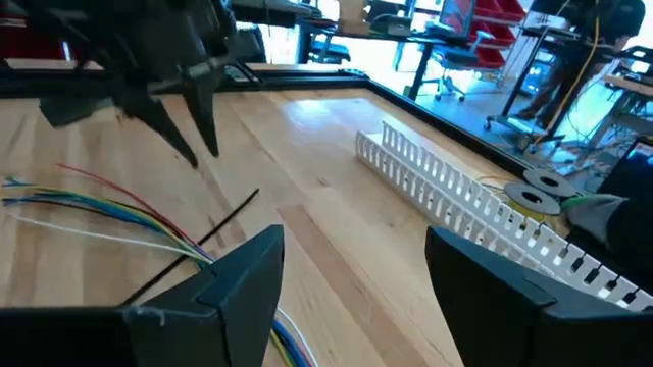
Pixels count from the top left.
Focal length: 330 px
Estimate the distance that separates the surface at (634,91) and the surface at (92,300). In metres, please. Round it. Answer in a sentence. The vector from the surface at (634,91) to the surface at (92,300) has a length of 3.26 metres.
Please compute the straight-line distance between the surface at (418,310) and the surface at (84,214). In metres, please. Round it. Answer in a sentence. The 3D distance between the surface at (418,310) and the surface at (84,214) comes to 0.32 metres.
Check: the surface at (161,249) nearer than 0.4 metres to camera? Yes
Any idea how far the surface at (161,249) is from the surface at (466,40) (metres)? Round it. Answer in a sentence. From the surface at (161,249) to the surface at (466,40) it is 3.66 metres.
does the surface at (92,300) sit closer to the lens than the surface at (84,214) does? Yes
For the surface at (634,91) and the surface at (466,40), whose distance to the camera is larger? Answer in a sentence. From the camera's viewpoint, the farther of the surface at (634,91) and the surface at (466,40) is the surface at (466,40).
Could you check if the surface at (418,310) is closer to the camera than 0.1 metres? No
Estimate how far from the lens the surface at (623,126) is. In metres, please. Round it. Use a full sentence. The distance from the camera to the surface at (623,126) comes out to 2.69 metres.
